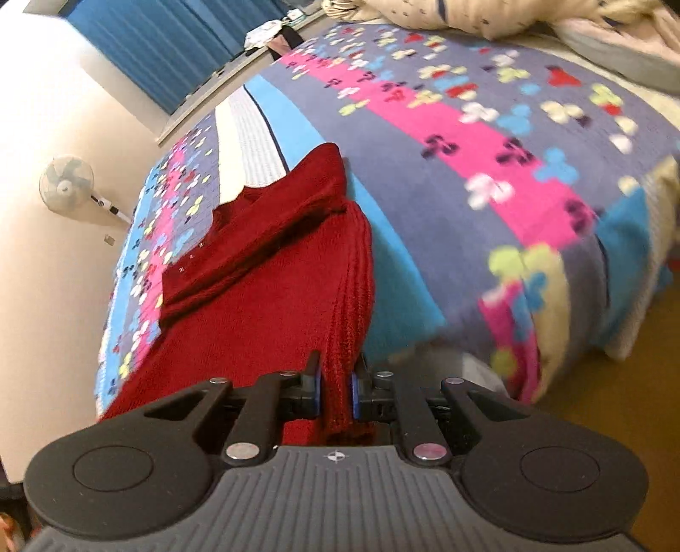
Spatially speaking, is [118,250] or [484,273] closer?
[484,273]

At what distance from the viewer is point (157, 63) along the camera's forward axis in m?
1.888

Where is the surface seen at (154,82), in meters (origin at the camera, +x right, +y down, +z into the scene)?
(-1.582, -1.745, 2.003)

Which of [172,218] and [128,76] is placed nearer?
[172,218]

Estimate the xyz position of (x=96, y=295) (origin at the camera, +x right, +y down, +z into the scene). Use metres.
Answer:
(-1.594, 0.077, 1.670)

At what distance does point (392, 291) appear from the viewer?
1.276ft

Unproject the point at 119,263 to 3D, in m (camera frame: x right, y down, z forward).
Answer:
(-0.854, -0.081, 1.035)

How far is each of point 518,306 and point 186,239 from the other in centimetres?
77.3

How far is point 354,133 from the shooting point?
61.0 cm

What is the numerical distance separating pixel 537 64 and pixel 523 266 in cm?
49.3

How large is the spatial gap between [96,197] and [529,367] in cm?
254.9

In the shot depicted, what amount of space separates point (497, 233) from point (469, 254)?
45 millimetres

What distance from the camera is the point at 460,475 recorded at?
1.95 inches

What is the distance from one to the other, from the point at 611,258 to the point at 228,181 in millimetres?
866

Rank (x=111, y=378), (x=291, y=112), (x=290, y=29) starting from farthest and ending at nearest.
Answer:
(x=290, y=29) → (x=291, y=112) → (x=111, y=378)

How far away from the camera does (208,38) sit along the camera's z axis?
189.2cm

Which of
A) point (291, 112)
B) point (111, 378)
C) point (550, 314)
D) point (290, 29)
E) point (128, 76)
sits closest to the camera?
point (550, 314)

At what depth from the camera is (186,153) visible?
1.283 metres

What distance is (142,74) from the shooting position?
6.228ft

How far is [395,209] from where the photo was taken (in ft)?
1.456

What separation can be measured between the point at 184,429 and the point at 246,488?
2.4cm

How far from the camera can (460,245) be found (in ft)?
1.211
